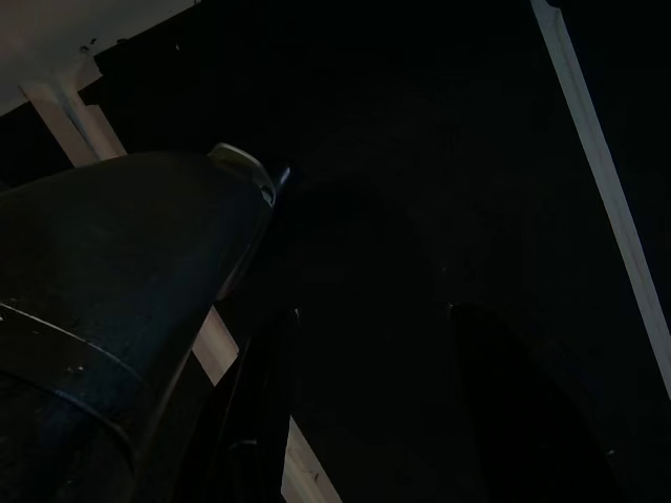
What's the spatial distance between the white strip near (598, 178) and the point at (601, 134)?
Around 0.050 m.
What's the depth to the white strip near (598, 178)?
It's 0.483 m away.
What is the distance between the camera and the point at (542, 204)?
The depth is 0.507 m.
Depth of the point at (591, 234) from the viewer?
Estimated at 0.518 m.
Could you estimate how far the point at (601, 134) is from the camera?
Somewhere near 0.481 m.
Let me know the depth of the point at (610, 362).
I'd say 0.540 m.
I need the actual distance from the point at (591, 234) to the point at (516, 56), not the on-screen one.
Roughly 0.234 m.
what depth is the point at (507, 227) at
Around 0.504 m.
